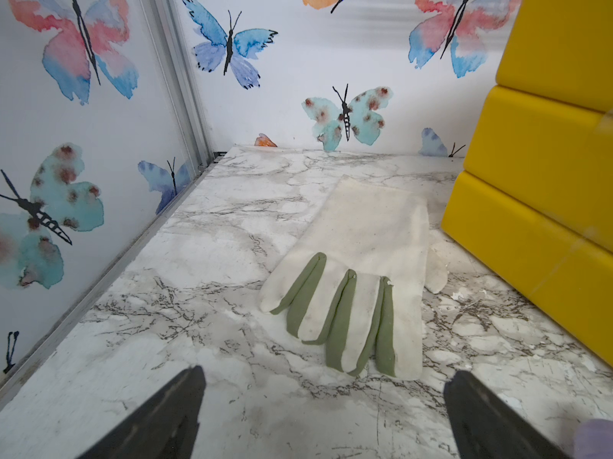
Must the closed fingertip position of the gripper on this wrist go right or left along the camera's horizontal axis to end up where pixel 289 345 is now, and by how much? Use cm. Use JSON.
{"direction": "left", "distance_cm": 1.9}

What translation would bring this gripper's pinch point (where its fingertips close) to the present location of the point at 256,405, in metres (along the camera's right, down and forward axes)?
(-0.040, 0.060, 0.081)

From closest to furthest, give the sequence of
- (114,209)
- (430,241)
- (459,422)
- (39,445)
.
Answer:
(459,422), (39,445), (430,241), (114,209)

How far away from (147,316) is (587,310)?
365 mm

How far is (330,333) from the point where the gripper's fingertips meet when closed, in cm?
11.2

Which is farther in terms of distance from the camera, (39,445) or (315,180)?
(315,180)

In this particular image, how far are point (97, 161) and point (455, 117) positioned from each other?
1.729ft

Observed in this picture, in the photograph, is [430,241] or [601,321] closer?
[601,321]

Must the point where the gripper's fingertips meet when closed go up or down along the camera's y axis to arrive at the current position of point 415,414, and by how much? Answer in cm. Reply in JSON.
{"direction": "down", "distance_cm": 6.4}

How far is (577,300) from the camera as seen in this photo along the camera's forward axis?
196 millimetres

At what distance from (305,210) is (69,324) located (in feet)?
0.86

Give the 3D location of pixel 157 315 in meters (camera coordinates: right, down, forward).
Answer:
(-0.128, 0.071, 0.232)

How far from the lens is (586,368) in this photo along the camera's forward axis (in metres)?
0.18

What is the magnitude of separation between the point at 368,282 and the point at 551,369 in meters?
0.15

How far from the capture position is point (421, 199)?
331 millimetres

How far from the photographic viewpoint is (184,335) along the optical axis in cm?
21.6

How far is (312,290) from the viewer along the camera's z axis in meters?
0.23

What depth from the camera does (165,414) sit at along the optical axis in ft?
0.25

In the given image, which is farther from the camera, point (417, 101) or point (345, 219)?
point (417, 101)

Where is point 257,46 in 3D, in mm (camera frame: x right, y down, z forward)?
(-76, -272, 420)

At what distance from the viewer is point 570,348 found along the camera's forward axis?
0.19 m

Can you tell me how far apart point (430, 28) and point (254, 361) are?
0.46m

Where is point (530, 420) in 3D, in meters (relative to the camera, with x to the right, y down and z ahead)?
(0.149, 0.119, 0.159)

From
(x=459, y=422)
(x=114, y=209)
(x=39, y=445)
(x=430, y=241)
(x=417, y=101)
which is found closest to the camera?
(x=459, y=422)

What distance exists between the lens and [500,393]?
17.2 centimetres

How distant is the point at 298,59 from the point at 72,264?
40.1cm

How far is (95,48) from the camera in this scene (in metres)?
0.32
